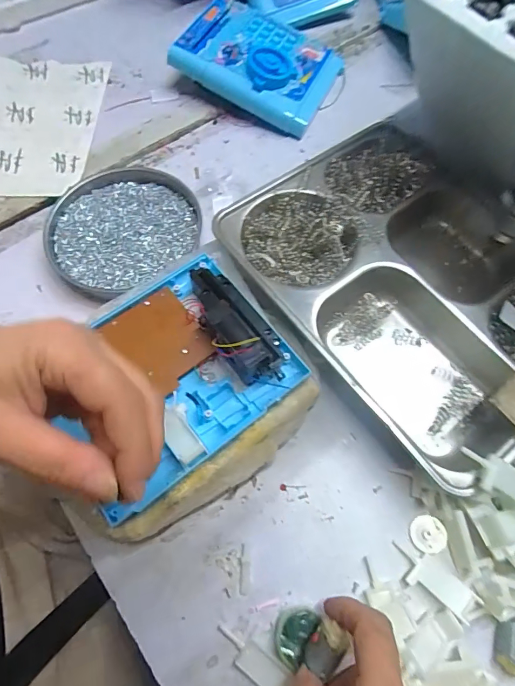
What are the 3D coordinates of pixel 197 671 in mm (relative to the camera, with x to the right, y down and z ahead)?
(-37, 204, 250)

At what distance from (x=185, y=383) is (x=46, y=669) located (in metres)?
0.221

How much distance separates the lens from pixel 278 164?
425 millimetres

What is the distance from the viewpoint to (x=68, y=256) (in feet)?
1.177

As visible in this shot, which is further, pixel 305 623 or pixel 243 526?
pixel 243 526

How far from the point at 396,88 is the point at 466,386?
37.1 centimetres

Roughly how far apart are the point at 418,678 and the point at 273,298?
0.256m

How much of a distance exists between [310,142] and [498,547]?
409mm

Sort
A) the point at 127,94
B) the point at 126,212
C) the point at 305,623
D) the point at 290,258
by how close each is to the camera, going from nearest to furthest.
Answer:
1. the point at 305,623
2. the point at 290,258
3. the point at 126,212
4. the point at 127,94

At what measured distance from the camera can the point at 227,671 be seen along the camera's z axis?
0.821 feet

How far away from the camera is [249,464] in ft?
0.880

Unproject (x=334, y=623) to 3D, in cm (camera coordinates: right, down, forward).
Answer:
(4.5, 16.3, 23.5)

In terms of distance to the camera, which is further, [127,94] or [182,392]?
[127,94]

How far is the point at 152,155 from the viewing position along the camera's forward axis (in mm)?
426

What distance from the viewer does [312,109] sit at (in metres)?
0.445

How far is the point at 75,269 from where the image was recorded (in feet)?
1.169

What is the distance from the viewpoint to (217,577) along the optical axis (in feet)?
0.893

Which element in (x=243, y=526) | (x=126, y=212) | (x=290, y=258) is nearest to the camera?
(x=243, y=526)

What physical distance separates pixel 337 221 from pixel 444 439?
19.2 centimetres

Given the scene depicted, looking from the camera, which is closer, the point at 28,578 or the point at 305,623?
the point at 305,623

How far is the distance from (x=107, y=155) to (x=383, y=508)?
16.54 inches

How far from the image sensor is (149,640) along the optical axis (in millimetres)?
255

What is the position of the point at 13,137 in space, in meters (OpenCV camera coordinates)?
(-0.264, -0.222, 0.436)
